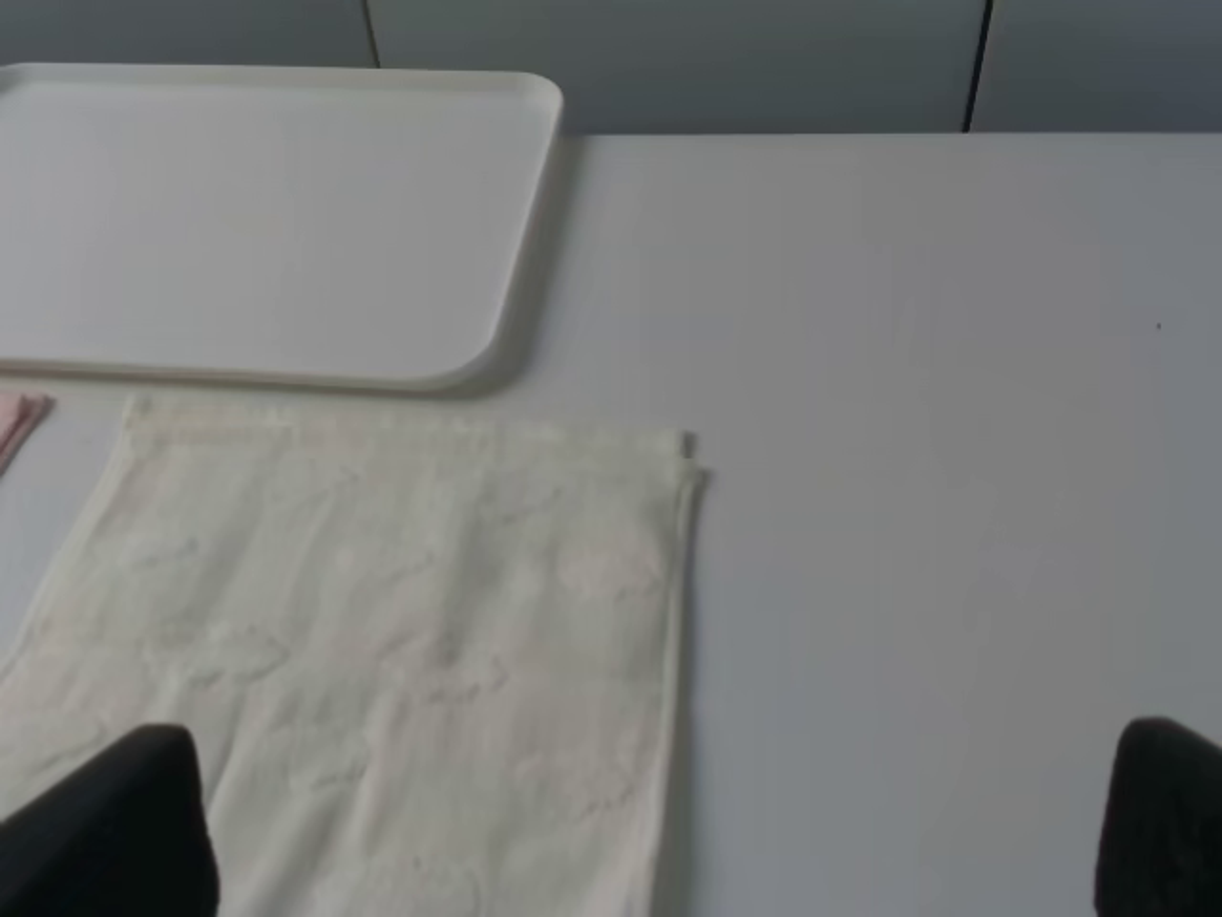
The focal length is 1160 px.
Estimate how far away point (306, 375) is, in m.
0.532
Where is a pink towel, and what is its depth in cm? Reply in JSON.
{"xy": [23, 411], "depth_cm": 52.8}
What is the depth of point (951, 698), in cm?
40.9
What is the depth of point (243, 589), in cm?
45.2
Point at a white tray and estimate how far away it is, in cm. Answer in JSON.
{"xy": [249, 224], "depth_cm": 62.3}
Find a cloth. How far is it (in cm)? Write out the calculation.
Pixel: (405, 619)
Endpoints: (23, 633), (675, 697)
Span in the image = √((675 − 23)² + (697 − 633)²) = 655 px
Actual span ≈ 24.8 cm
Distance from the camera = focal length × actual span ÷ span in the image = 1160 × 24.8 ÷ 655 = 43.9 cm
